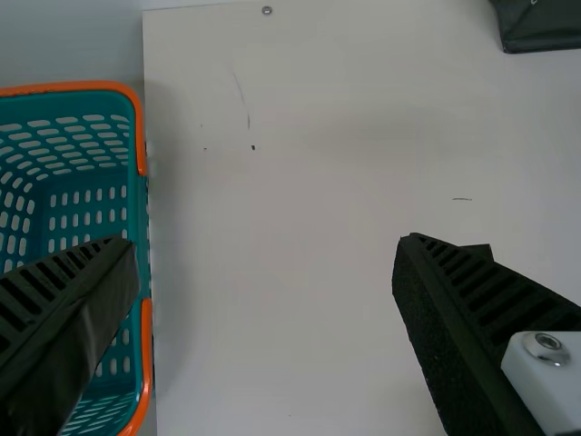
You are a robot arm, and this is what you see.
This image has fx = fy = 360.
What's the length of the vector from pixel (9, 248) to the teal basket at (143, 218)?
[A] 7.6 cm
[B] 13.9 cm
[C] 25.5 cm
[D] 4.2 cm
-> C
Give me the range from the camera to pixel (207, 195).
[A] 69.2 cm
[B] 41.5 cm
-> B
Let me know the depth of pixel (15, 128).
[A] 92.3 cm
[B] 43.7 cm
-> B
